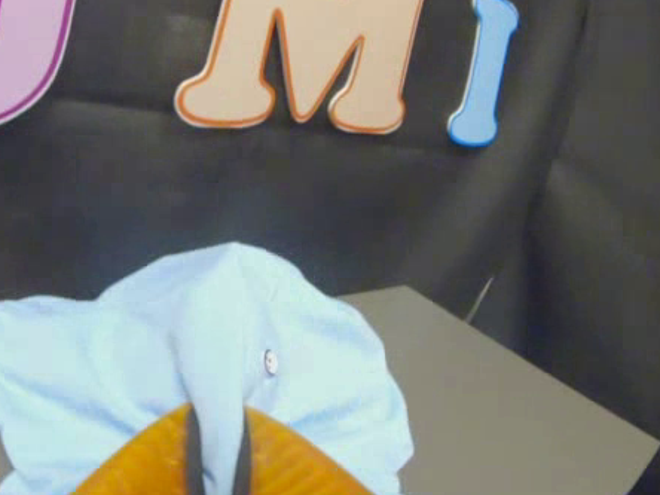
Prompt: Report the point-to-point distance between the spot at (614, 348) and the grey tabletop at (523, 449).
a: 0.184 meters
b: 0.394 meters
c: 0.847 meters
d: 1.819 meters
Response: c

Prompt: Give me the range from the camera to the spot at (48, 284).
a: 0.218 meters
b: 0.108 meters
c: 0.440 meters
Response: c

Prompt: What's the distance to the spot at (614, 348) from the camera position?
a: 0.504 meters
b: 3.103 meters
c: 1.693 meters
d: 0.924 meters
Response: d

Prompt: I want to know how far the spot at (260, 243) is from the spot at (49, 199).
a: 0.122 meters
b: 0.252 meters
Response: b

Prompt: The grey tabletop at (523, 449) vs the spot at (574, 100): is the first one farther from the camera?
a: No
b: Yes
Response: a

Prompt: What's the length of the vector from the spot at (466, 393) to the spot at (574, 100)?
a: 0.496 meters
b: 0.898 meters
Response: b

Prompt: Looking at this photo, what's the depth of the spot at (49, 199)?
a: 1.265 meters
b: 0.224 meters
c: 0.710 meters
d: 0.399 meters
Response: d

